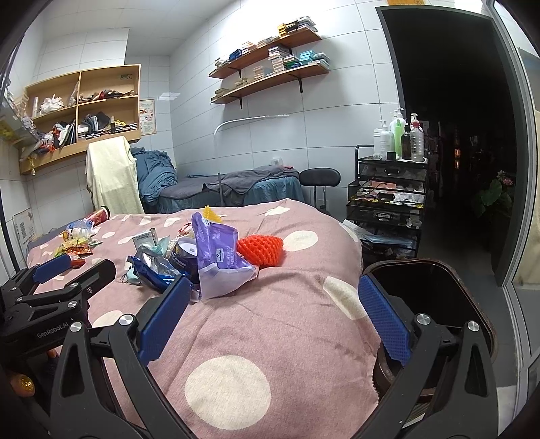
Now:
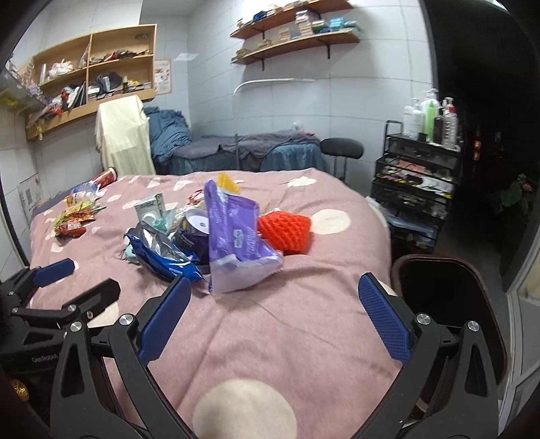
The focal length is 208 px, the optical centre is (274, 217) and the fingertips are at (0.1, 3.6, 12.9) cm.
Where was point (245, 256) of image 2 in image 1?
[226, 268]
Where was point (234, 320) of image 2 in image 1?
[218, 314]
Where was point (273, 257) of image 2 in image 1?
[248, 267]
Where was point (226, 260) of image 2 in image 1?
[210, 267]
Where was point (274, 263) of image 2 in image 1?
[249, 271]
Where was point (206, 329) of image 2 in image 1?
[196, 320]
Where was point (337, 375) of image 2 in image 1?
[303, 350]
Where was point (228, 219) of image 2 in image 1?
[211, 240]
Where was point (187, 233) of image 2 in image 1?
[179, 256]
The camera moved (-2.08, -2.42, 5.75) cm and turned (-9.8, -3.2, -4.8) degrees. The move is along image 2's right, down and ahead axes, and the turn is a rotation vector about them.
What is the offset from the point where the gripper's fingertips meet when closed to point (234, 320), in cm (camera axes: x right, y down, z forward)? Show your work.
Match in image 1: (218, 314)
Lens distortion: large, but it has little effect on this depth
Without the rotation = (218, 314) rotated by (9.8, 3.2, 4.8) degrees = (227, 268)
Parallax in y = 268 − 320 = -52 px
Pixels from centre = 268 − 217 = 51 px
Depth = (focal length × move down − pixels from centre × move ahead) / parallax = (208 × (-2.42) − 51 × 5.75) / (-52) = (-503.36 − 293.25) / (-52) = -796.61 / (-52) = 15.3 cm
Right of the camera ≈ -3.2 cm
Down from the camera ≈ 8.4 cm
From the fingertips = (right, down, depth) − fingertips = (-3.2, 8.4, 15.3) − (0.1, 3.6, 12.9) = (-3.3, 4.8, 2.4) cm
Between the fingers? no
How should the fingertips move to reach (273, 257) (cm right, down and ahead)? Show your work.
Match in image 1: (248, 267)
Lens distortion: small
Without the rotation = (248, 267) rotated by (9.8, 3.2, 4.8) degrees = (258, 229)
Parallax in y = 229 − 257 = -28 px
Pixels from centre = 229 − 217 = 12 px
Depth = (focal length × move down − pixels from centre × move ahead) / parallax = (208 × (-2.42) − 12 × 5.75) / (-28) = (-503.36 − 69) / (-28) = -572.36 / (-28) = 20.4 cm
Right of the camera = (x − centre x) × depth / focal length = (273 − 274) × 20.4 / 208 = -0.1 cm
Down from the camera = (y − centre y) × depth / focal length = (257 − 217) × 20.4 / 208 = 3.9 cm
From the fingertips = (right, down, depth) − fingertips = (-0.1, 3.9, 20.4) − (0.1, 3.6, 12.9) = (-0.2, 0.3, 7.5) cm
Between the fingers? no
